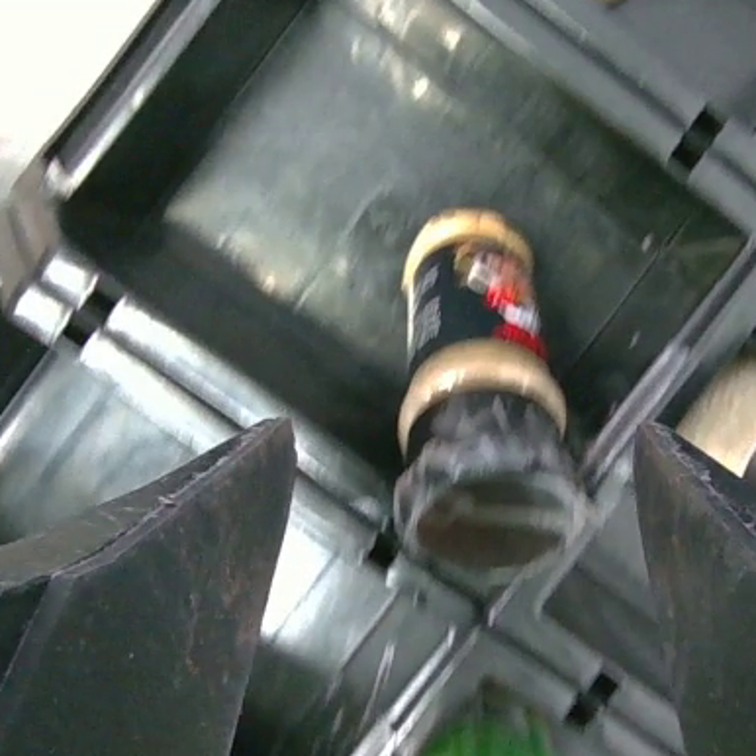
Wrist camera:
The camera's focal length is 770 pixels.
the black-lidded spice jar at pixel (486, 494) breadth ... 36 millimeters
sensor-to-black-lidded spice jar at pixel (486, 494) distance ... 158 millimeters
